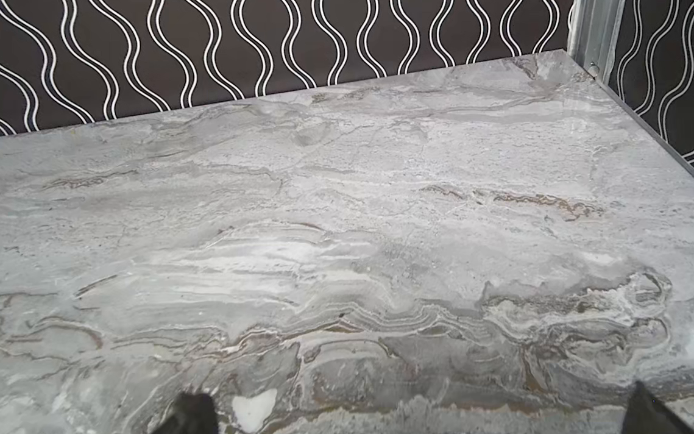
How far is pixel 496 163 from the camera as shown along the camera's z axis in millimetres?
303

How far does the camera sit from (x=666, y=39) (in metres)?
0.325

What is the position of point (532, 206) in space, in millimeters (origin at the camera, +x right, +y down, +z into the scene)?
(128, -6, 264)

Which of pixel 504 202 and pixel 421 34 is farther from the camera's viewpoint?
pixel 421 34

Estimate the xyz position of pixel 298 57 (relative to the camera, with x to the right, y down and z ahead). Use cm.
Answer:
(-5.0, -16.6, 46.5)

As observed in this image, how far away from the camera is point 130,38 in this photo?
46.2 cm

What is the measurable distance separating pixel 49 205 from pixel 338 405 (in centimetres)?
30.4

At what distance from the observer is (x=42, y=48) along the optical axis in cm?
47.0

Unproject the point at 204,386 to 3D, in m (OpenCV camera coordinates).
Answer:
(-0.068, 0.078, 0.230)

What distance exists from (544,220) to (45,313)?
316 millimetres

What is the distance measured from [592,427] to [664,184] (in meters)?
0.177

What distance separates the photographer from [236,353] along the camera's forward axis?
239 millimetres

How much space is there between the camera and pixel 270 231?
302mm

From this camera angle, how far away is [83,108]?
506mm

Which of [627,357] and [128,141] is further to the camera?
[128,141]

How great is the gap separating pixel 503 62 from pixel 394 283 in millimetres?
294

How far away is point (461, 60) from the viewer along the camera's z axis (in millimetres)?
458

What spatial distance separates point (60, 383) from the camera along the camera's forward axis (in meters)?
0.254

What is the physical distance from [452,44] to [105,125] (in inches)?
14.59

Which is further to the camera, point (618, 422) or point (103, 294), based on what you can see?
point (103, 294)

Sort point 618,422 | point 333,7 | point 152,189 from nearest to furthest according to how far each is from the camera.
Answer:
point 618,422, point 152,189, point 333,7

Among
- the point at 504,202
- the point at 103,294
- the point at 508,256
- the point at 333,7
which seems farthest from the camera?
the point at 333,7

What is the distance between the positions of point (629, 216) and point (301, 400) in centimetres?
22.2
